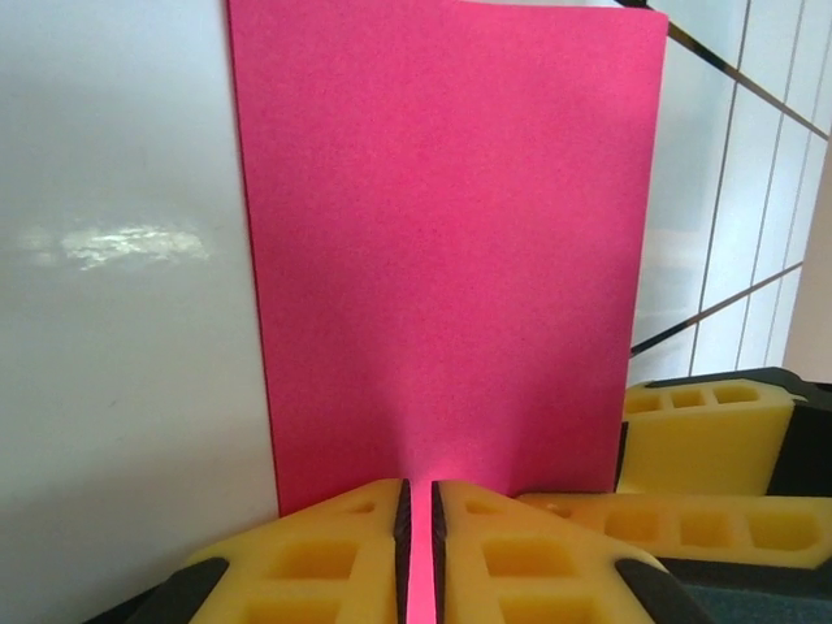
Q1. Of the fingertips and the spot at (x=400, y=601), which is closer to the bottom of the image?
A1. The spot at (x=400, y=601)

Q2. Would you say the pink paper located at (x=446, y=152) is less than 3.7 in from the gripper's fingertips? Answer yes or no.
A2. Yes

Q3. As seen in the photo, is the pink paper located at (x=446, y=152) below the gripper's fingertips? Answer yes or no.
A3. No

